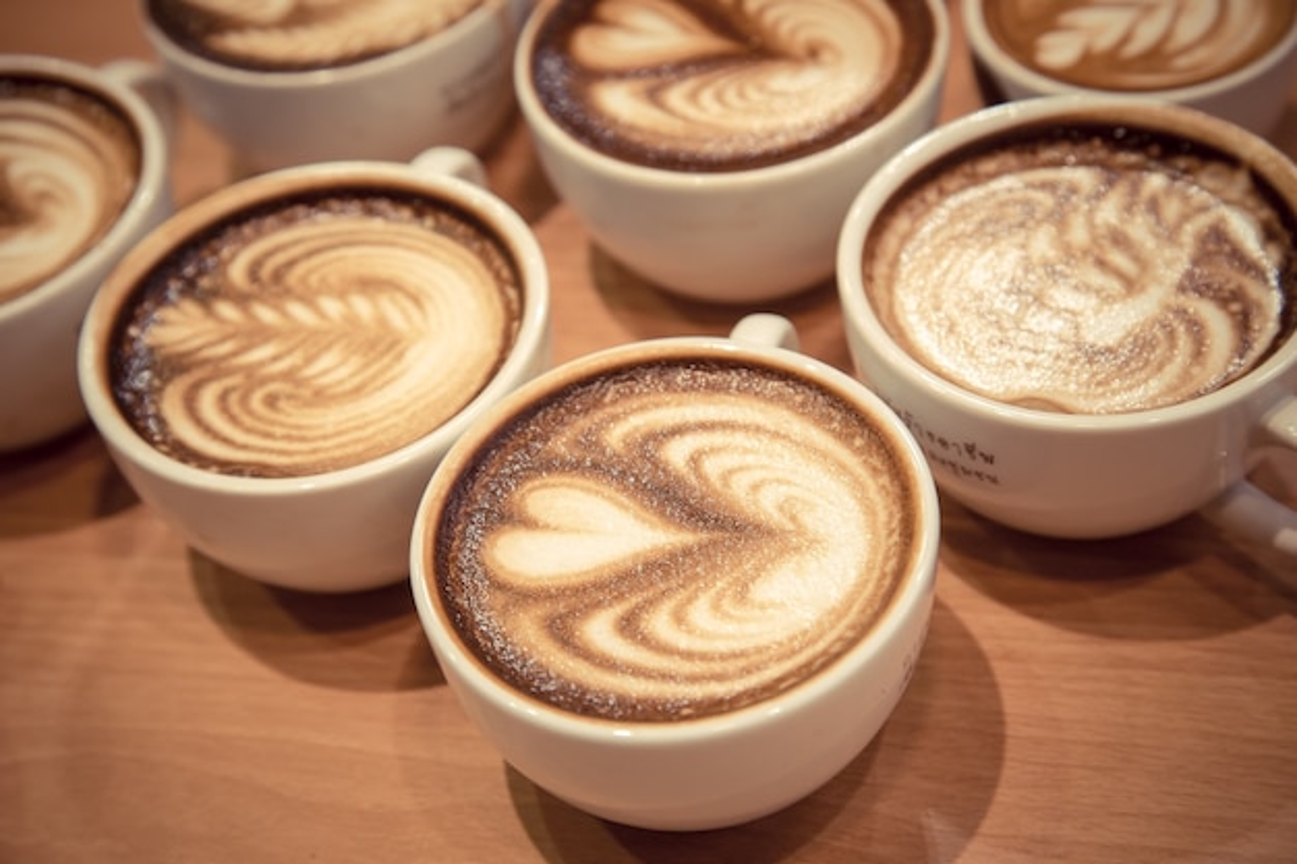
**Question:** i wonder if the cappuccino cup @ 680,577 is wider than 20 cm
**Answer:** No.

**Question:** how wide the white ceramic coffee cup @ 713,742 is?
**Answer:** 9.3 cm.

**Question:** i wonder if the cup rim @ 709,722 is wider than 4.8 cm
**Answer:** Yes.

